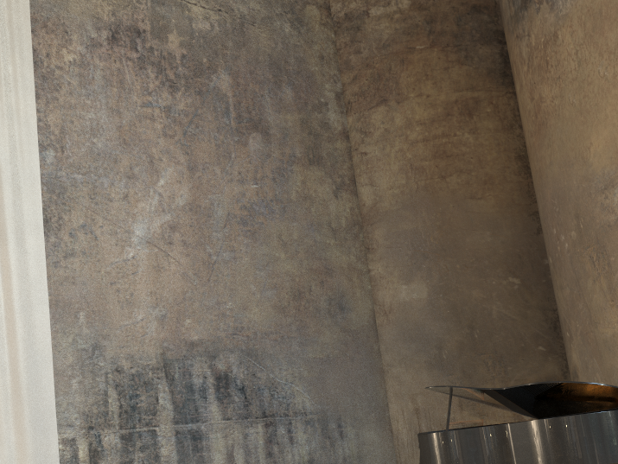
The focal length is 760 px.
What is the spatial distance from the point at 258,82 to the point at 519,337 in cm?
410

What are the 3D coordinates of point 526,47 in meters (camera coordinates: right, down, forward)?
(2.16, -1.81, 7.95)

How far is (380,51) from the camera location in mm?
9633

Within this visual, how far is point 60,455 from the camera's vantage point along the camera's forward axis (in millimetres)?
6099

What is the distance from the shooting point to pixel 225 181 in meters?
8.11

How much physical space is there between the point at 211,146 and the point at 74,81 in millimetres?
1535

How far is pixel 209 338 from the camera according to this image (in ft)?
24.2

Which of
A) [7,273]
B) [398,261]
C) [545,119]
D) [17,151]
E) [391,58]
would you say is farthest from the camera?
[391,58]

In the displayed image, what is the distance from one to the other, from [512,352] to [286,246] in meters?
2.77

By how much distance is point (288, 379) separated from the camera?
780 centimetres

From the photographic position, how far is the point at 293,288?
8.23m

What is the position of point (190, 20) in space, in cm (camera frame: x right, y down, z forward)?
(-129, -228, 850)

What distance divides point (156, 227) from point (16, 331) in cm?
184

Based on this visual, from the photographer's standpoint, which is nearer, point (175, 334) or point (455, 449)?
point (455, 449)

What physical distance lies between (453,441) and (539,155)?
356 centimetres

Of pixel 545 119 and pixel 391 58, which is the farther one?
pixel 391 58

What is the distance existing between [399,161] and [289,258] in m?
1.92

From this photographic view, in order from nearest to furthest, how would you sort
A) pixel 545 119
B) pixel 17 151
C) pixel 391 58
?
pixel 17 151, pixel 545 119, pixel 391 58

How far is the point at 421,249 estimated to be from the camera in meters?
8.87

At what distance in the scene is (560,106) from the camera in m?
7.32

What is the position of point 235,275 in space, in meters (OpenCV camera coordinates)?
(-0.76, 0.45, 7.80)

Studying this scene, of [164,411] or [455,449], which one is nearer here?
[455,449]

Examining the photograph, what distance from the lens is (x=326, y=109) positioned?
30.9 ft
